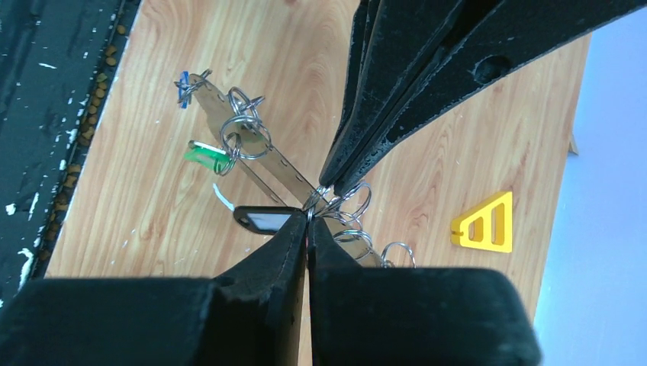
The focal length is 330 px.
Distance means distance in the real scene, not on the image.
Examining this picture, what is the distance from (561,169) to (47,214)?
747mm

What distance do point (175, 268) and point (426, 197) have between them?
311mm

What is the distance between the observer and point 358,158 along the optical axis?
4.75 inches

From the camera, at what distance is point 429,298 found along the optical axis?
0.032 meters

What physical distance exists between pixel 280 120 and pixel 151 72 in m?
0.119

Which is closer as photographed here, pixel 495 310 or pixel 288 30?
pixel 495 310

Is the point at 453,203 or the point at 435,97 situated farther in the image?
the point at 453,203

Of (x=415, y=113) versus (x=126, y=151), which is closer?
(x=415, y=113)

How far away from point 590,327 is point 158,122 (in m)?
0.696

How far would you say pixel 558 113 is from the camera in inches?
23.24

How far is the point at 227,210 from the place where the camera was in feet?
0.996

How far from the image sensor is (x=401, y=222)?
1.353 ft

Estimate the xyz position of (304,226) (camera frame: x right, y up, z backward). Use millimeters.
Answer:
(-6, -18, -133)

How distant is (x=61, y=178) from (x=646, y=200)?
0.766 metres

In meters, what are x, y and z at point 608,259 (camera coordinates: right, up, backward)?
(0.477, -0.130, -0.536)

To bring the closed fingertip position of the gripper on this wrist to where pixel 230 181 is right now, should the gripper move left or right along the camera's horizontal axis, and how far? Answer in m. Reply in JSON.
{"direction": "left", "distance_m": 0.078}

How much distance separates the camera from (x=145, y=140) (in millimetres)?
267

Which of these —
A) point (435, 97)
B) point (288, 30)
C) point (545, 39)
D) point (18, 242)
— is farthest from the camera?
point (288, 30)

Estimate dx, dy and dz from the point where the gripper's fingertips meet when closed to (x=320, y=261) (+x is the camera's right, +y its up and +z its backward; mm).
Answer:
(6, -4, 59)

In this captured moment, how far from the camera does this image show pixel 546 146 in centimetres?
57.6

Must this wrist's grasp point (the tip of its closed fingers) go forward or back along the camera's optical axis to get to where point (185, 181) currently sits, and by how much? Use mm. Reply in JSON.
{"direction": "forward", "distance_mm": 135}

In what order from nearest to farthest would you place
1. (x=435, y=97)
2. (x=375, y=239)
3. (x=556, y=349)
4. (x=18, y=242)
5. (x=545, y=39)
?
(x=545, y=39), (x=435, y=97), (x=18, y=242), (x=375, y=239), (x=556, y=349)

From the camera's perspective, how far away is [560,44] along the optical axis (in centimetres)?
7.3

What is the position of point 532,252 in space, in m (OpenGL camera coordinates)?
(0.373, -0.124, -0.569)

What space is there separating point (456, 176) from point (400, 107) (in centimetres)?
39.7

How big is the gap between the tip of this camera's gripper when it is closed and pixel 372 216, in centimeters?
25.0

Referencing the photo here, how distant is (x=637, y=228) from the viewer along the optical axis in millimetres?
518
